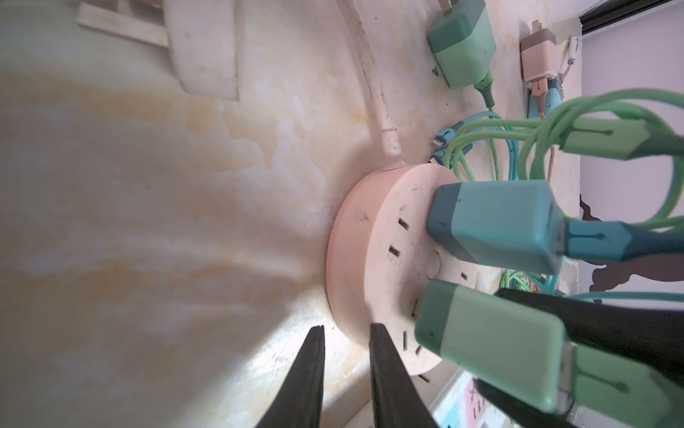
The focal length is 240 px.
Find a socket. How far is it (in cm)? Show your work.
Position in the image: (383, 260)
Edges: (362, 345), (444, 168)
Span in pixels = sqrt((444 - 362)^2 + (345 - 168)^2) = 195 px
Physical span ≈ 9.1 cm
Depth = focal length * physical span / span in pixels = 240 * 9.1 / 195 = 11.2 cm
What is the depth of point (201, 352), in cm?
8.6
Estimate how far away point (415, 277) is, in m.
0.12
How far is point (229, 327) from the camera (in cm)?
9.2
